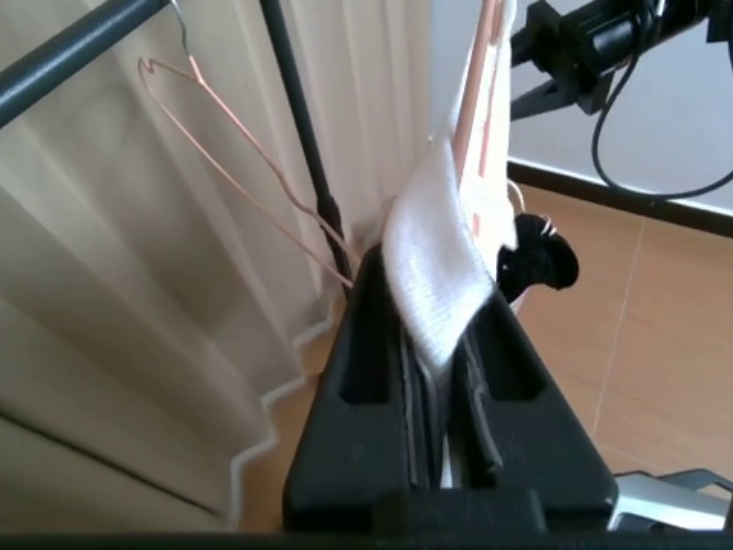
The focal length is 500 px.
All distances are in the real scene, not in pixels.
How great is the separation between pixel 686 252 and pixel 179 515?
5.289 feet

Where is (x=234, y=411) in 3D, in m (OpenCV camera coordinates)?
(-0.312, 0.324, 1.185)

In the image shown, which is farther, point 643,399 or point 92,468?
point 643,399

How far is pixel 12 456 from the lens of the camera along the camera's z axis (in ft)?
2.25

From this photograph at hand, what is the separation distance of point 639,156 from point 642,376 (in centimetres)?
69.8

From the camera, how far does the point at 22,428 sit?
689mm

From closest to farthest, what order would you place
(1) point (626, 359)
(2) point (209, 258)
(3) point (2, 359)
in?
(3) point (2, 359)
(2) point (209, 258)
(1) point (626, 359)

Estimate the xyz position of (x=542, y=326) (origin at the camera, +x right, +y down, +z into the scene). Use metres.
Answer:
(0.533, 0.153, 1.475)

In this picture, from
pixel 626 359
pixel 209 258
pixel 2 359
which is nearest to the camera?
pixel 2 359

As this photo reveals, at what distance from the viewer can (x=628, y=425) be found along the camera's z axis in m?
1.27

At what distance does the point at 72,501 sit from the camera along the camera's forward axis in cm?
80.1

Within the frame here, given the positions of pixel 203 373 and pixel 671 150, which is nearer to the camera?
pixel 203 373

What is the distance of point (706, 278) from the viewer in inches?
58.33

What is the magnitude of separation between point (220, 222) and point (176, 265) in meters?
0.12

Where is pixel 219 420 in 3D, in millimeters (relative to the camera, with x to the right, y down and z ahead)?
(-340, 337, 1157)

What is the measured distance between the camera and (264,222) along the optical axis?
1.12 meters

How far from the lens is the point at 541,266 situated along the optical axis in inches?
47.24

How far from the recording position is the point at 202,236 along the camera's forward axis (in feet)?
3.13

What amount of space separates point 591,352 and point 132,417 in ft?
3.89

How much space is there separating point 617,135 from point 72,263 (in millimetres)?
1513

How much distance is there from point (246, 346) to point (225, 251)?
289 millimetres

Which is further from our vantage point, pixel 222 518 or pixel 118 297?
pixel 222 518

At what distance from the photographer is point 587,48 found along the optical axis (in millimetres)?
491
